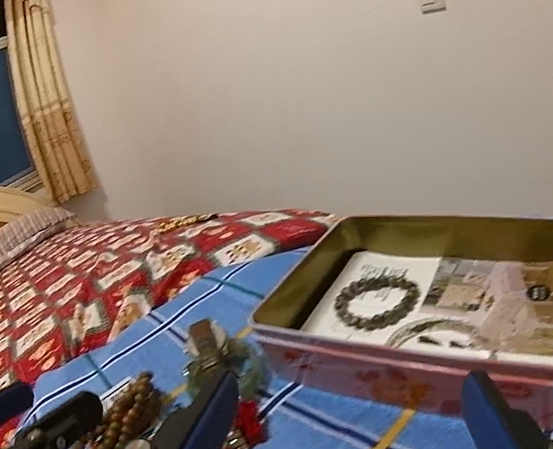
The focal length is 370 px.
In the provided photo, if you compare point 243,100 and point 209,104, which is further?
point 209,104

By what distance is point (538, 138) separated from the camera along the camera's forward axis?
0.935m

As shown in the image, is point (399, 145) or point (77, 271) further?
point (399, 145)

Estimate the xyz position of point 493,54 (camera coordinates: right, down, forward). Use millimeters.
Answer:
(644, -575, 922)

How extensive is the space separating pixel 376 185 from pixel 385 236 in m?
1.135

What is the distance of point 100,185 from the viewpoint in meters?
2.162

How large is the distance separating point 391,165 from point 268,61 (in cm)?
68.2

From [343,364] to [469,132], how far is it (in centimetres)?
115.0

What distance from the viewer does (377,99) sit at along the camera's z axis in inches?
48.97

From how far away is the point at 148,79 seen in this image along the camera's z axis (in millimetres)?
1968

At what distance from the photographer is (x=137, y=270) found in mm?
515

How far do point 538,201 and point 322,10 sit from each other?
104.5 cm

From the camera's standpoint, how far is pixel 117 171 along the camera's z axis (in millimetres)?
2219

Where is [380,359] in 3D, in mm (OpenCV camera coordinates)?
(50, 66, 166)

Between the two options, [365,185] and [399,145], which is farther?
[365,185]

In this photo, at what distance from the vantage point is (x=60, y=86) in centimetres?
185.6

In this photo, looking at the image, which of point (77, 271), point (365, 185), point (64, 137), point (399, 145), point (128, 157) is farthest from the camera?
point (128, 157)

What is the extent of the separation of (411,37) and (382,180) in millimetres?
561

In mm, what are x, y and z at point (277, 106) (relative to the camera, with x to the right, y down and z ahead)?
(-10, -507, 1523)

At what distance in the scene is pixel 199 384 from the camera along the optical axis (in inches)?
9.24

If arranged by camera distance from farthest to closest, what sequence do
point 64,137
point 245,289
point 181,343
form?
1. point 64,137
2. point 245,289
3. point 181,343

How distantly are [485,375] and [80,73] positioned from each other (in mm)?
2538

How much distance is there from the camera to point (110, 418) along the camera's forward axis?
0.671 feet
